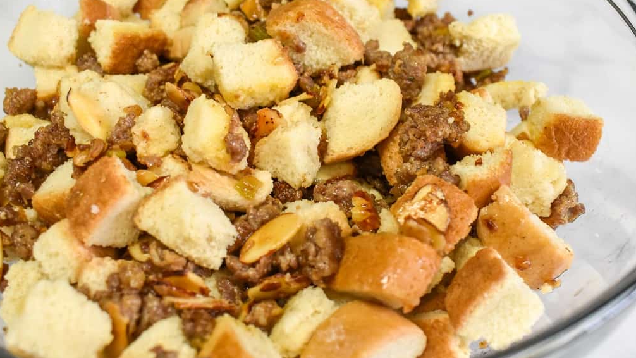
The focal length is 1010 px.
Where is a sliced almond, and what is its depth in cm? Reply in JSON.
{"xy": [270, 238], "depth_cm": 27.2}
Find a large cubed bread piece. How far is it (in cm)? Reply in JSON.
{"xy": [361, 346], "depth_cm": 24.3}
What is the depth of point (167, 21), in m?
0.338
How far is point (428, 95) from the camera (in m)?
0.311
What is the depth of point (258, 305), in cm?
26.4
